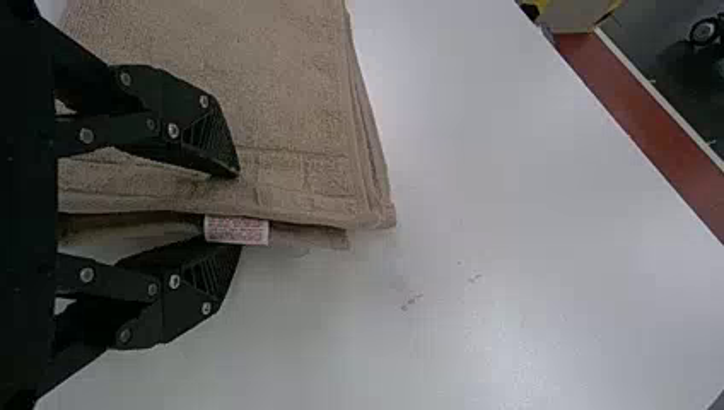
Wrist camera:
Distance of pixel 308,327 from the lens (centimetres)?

about 18.8 centimetres

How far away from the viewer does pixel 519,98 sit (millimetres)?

about 355 millimetres

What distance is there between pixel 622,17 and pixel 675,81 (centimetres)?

about 68.9 centimetres

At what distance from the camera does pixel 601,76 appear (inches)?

about 89.3 inches

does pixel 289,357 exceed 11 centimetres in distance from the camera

yes

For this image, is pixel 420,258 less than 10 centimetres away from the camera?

no

